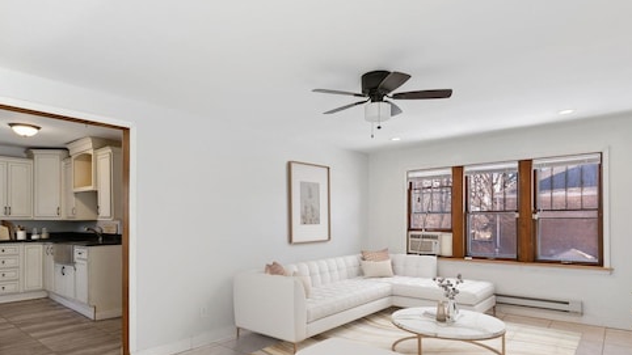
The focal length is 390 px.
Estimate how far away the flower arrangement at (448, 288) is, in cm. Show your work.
Edges: (434, 280), (463, 280)
Real span ≈ 29.1 cm
Apparent span = 463 - 434 = 29 px
Depth = focal length * real span / apparent span = 390 * 29.1 / 29 = 391.3 cm
